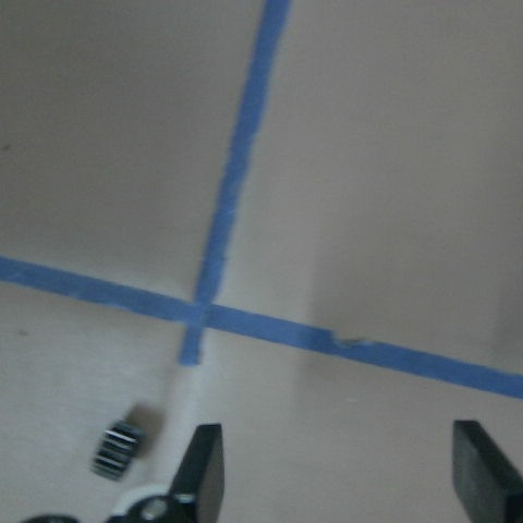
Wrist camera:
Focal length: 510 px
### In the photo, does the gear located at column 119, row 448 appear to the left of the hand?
yes

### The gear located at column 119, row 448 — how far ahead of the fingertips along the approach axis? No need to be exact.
Something like 5 centimetres.

